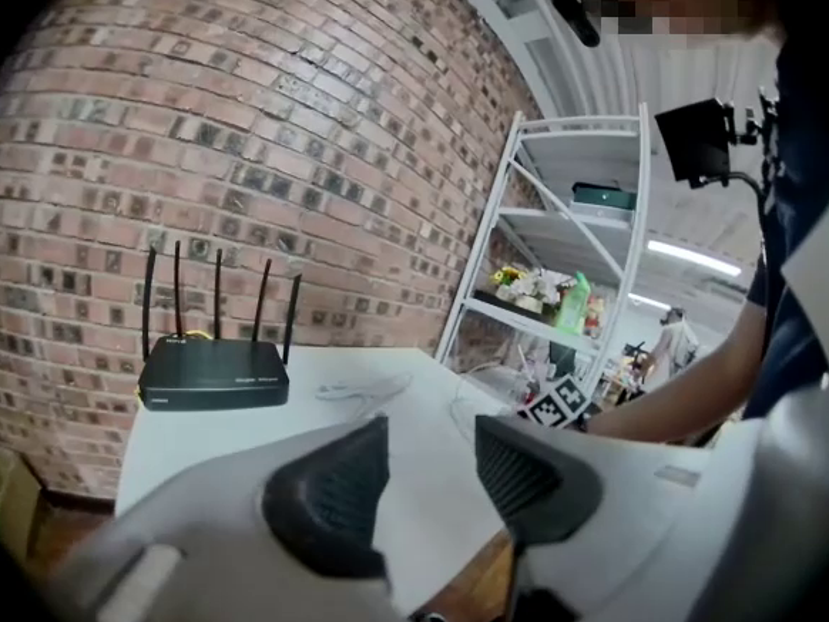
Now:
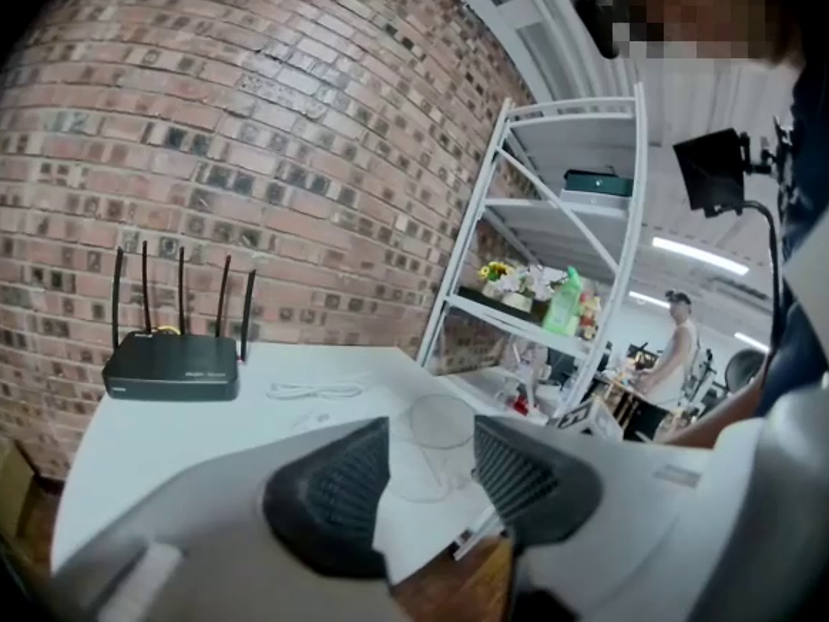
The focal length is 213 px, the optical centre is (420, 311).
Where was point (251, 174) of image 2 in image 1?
[288, 178]
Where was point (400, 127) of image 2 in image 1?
[426, 139]
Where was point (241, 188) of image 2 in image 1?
[278, 191]
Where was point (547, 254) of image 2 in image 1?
[553, 259]
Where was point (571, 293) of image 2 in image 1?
[580, 296]
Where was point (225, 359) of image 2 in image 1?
[272, 364]
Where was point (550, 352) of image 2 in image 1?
[554, 351]
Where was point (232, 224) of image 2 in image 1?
[269, 227]
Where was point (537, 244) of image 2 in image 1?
[544, 250]
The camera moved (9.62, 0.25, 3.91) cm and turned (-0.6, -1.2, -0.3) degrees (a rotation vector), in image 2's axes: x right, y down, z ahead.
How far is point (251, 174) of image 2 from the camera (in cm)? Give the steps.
In image 1: (288, 178)
Lens distortion: too large to triangulate
Depth ≈ 36.7 cm
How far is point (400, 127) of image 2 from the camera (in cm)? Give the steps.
In image 1: (426, 139)
Lens distortion: too large to triangulate
Depth ≈ 54.1 cm
